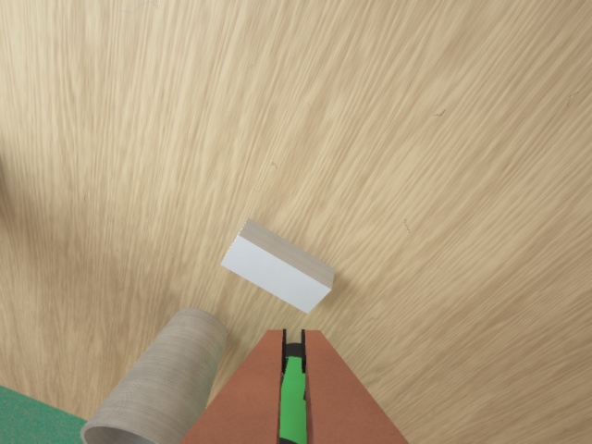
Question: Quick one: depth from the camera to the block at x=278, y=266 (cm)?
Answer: Around 24.0 cm.

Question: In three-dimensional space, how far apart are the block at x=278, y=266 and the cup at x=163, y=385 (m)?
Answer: 0.122 m or so.

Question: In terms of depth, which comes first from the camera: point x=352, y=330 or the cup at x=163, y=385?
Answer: That's the cup at x=163, y=385.

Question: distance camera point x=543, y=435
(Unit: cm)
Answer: About 32.0 cm from the camera.

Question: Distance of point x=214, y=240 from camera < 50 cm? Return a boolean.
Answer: True

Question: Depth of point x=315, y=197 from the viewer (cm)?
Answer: Its depth is about 22.9 cm.

